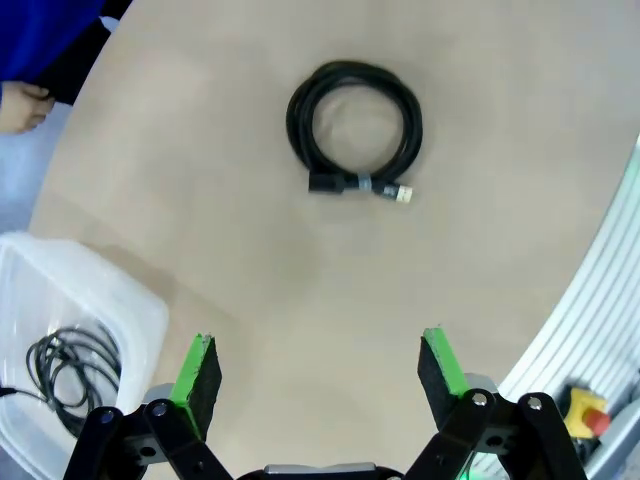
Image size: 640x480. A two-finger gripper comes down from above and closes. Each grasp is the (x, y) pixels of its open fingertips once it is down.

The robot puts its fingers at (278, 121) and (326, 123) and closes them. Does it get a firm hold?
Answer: Yes

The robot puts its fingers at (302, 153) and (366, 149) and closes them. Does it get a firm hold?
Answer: No

